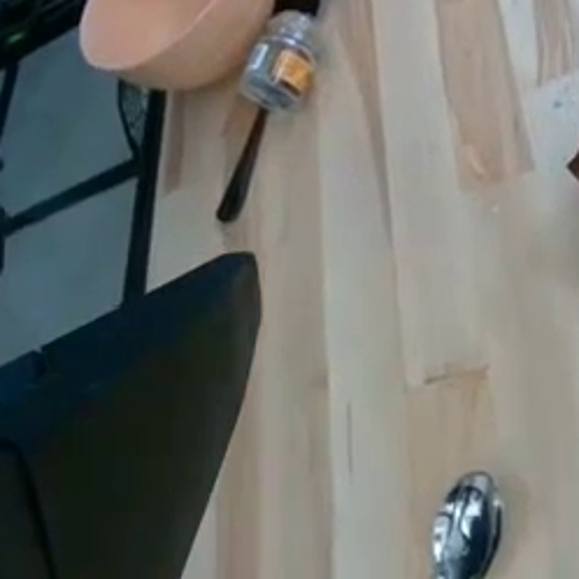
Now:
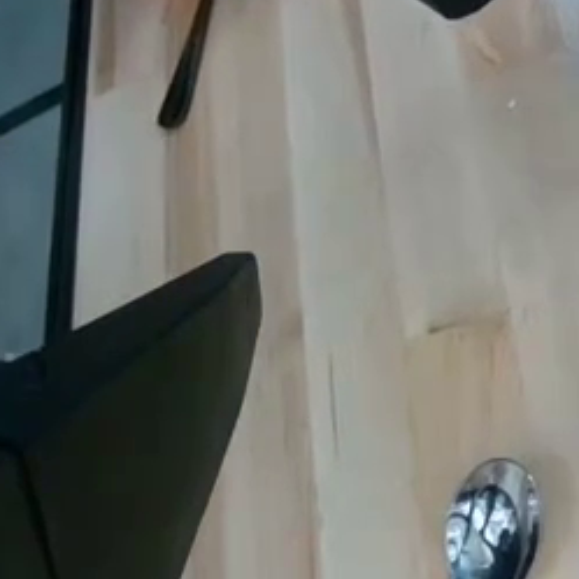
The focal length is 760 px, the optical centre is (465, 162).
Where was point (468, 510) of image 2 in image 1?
[451, 509]
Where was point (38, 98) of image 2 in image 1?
[74, 189]
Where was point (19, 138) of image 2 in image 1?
[48, 228]
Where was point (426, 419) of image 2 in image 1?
[421, 451]
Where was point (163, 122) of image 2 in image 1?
[221, 216]
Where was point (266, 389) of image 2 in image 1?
[296, 430]
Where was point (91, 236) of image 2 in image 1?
hidden
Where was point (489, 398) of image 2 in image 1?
[470, 434]
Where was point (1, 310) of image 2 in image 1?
hidden
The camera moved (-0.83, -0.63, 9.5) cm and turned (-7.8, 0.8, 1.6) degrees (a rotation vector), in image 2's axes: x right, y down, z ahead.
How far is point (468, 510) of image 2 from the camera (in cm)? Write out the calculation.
Same point in image 1: (451, 509)
Lens distortion: small
Corrected for the turn = (451, 509) rotated by (7.8, -0.8, -1.6) degrees = (449, 391)
Shift in y = 391 - 510 = -119 px
Pixels from centre = 391 - 162 = 229 px
Depth = (focal length · move down - pixels from centre · move ahead) / shift = (760 · (-0.63) - 229 · 9.5) / (-119) = (-478.8 - 2175.5) / (-119) = -2654.3 / (-119) = 22.3 cm
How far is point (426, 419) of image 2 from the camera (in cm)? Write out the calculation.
Same point in image 1: (421, 451)
Lens distortion: small
Corrected for the turn = (421, 451) rotated by (7.8, -0.8, -1.6) degrees = (419, 339)
Shift in y = 339 - 419 = -80 px
Pixels from centre = 339 - 162 = 177 px
Depth = (focal length · move down - pixels from centre · move ahead) / shift = (760 · (-0.63) - 177 · 9.5) / (-80) = (-478.8 - 1681.5) / (-80) = -2160.3 / (-80) = 27.0 cm
